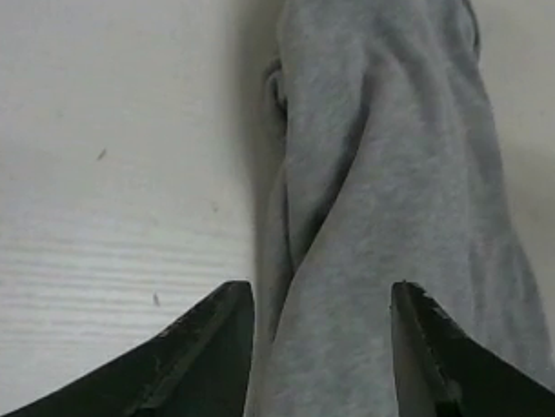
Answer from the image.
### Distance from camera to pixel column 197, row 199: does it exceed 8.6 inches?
yes

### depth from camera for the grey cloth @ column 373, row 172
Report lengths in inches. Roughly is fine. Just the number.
13

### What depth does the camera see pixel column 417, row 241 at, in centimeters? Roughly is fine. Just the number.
33

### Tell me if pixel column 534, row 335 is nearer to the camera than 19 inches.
yes

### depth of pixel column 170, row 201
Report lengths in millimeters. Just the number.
315

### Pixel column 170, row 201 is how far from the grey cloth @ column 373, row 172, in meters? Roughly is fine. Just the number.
0.09

